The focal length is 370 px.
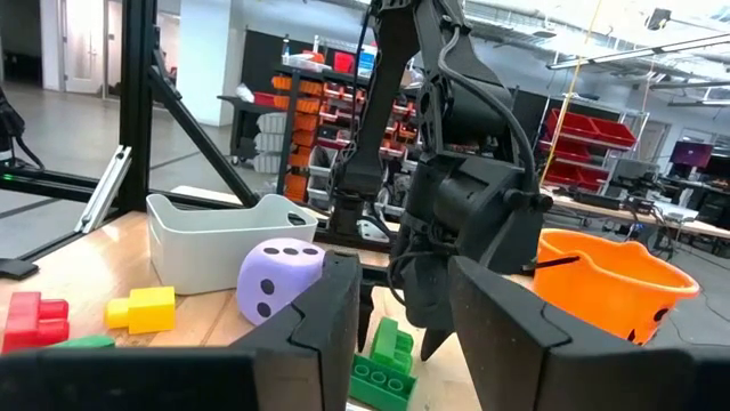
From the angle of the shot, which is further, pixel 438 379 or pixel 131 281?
pixel 131 281

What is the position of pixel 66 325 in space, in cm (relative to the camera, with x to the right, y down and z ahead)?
(-25.2, 9.9, 30.7)

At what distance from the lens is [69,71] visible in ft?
15.195

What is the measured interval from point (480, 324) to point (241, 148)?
3.902m

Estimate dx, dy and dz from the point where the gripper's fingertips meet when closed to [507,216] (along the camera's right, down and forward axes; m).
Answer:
(0.084, -0.013, 0.139)

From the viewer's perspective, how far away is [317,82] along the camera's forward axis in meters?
2.397

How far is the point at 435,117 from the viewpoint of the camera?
0.948 feet

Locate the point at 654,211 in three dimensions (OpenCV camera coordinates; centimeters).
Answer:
(182.7, 2.5, 231.9)

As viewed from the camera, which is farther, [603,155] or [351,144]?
[603,155]

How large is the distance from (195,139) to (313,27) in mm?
4517

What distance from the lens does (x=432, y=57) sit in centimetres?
34.4

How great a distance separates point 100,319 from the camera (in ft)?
1.165

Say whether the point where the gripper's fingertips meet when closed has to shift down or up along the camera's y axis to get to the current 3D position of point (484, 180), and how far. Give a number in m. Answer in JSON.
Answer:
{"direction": "up", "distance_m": 0.037}

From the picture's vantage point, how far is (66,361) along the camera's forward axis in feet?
0.114

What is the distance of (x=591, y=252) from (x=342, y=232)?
38.4cm

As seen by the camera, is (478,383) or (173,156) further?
(173,156)

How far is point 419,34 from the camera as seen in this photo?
37.5cm

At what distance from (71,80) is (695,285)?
20.294 ft

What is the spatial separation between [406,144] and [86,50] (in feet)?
15.858

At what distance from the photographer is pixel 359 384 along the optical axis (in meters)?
0.317

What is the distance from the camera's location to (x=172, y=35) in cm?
466.6

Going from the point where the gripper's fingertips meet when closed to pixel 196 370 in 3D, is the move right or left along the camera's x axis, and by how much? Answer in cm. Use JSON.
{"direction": "left", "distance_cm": 2.7}

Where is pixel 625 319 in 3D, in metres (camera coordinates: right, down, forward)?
(0.269, 0.116, 0.380)

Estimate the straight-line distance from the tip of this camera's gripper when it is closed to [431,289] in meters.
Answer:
0.195

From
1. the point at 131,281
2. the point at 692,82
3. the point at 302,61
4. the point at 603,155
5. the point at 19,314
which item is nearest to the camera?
the point at 19,314

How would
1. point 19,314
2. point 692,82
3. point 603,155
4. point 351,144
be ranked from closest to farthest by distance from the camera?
point 19,314 → point 351,144 → point 603,155 → point 692,82

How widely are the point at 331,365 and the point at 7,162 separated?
2.696ft
